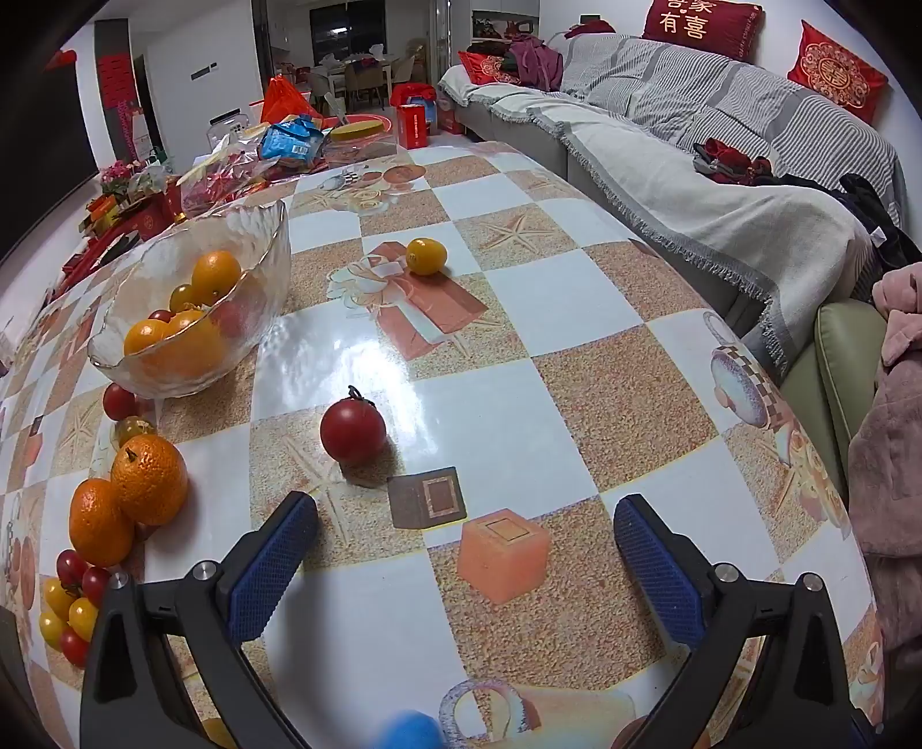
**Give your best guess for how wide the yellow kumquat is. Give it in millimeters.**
Approximately 22mm.

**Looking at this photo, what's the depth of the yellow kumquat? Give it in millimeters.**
Approximately 178mm.

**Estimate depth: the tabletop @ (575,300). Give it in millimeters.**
Approximately 168mm.

